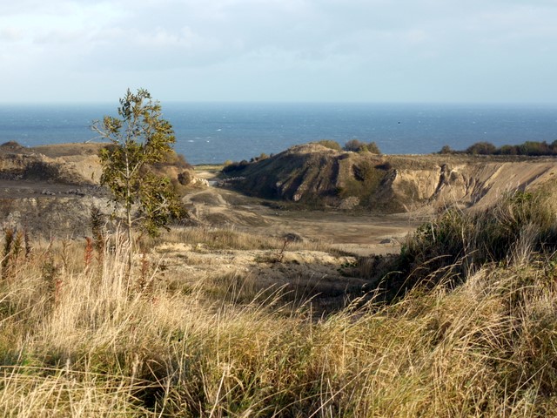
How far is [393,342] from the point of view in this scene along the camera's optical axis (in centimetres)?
489

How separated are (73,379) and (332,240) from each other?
27921 millimetres

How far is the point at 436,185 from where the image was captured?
5106 centimetres

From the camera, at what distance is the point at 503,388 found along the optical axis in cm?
452

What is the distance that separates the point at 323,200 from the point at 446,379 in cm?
4478

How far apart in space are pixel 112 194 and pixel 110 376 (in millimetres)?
9725

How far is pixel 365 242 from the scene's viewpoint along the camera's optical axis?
32031 millimetres

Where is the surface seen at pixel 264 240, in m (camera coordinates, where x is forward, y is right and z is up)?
(22.89, -0.55, -1.22)

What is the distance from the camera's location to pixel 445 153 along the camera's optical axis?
6675 cm

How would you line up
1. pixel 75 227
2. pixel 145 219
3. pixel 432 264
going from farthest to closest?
1. pixel 75 227
2. pixel 145 219
3. pixel 432 264

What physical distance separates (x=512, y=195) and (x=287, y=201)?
1568 inches

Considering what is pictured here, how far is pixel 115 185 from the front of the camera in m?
12.5

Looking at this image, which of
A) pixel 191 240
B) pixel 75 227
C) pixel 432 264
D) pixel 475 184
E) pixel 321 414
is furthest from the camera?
pixel 475 184

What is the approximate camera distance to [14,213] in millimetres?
27594

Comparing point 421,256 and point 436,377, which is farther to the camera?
point 421,256

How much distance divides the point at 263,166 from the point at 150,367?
56.2 m

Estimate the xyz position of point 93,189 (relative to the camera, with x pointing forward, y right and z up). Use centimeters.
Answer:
(3584, -1110, 118)

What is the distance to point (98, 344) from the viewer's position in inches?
178

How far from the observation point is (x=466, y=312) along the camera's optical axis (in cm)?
526

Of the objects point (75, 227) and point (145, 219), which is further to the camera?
point (75, 227)

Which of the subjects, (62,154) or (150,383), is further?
(62,154)

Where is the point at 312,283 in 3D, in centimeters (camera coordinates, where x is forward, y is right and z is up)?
(1346, 76, -168)

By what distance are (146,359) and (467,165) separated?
51.2 metres
